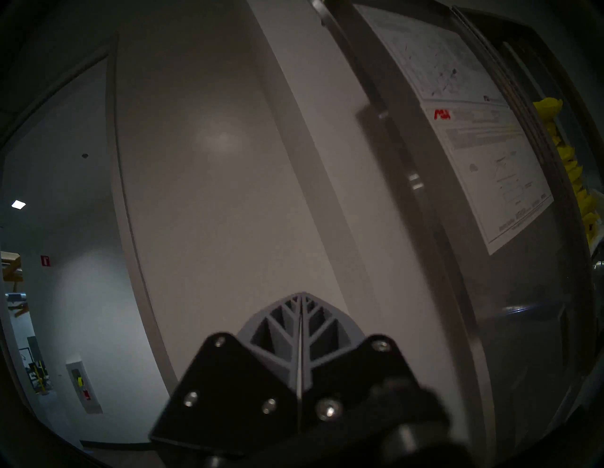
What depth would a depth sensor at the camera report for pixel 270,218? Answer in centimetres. 54.7 cm.
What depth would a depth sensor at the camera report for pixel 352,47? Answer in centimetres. 17.3 cm.
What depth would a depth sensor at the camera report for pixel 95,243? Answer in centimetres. 206.8 cm.
